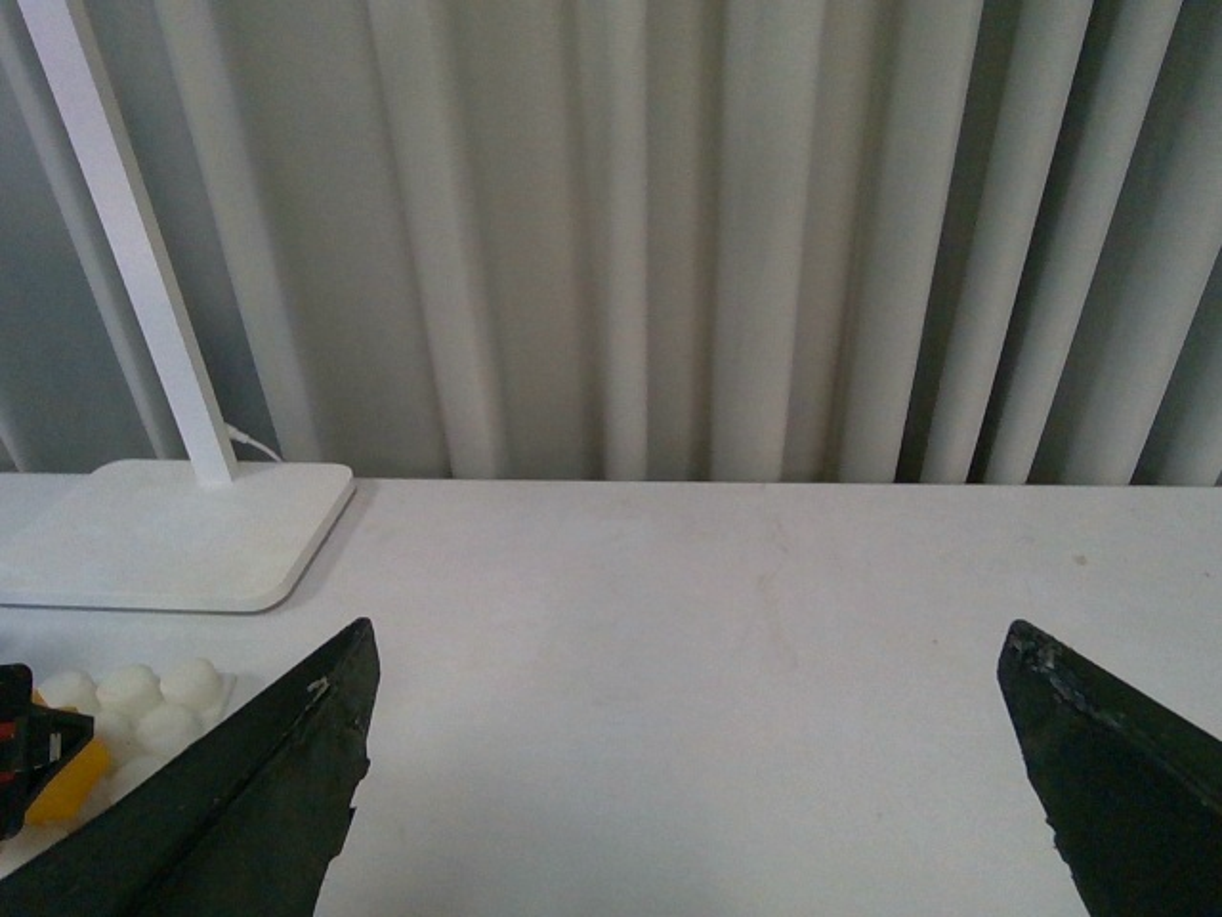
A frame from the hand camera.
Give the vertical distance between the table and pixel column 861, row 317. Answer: Pixel column 861, row 317 is 12.3 cm above the table.
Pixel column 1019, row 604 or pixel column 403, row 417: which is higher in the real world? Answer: Of pixel column 1019, row 604 and pixel column 403, row 417, pixel column 403, row 417 is higher.
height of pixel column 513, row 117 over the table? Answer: Relative to the table, the height of pixel column 513, row 117 is 26.7 cm.
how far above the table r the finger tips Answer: To bring its tips level with the table, the hand must descend 24.3 cm.
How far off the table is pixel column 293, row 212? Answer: Pixel column 293, row 212 is 20.4 cm above the table.
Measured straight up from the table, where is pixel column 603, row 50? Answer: Pixel column 603, row 50 is 30.7 cm above the table.
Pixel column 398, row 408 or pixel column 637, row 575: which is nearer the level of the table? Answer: Of pixel column 398, row 408 and pixel column 637, row 575, pixel column 637, row 575 is lower.
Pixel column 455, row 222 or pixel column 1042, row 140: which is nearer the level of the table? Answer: Of pixel column 455, row 222 and pixel column 1042, row 140, pixel column 455, row 222 is lower.
